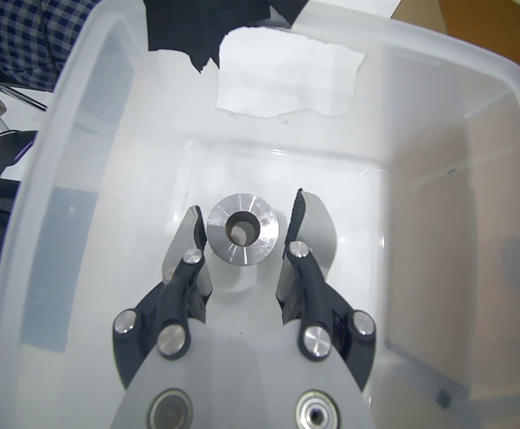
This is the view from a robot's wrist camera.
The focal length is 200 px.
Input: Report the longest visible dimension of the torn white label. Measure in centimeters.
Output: 7.0 cm.
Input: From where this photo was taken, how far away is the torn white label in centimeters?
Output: 9.5 cm.
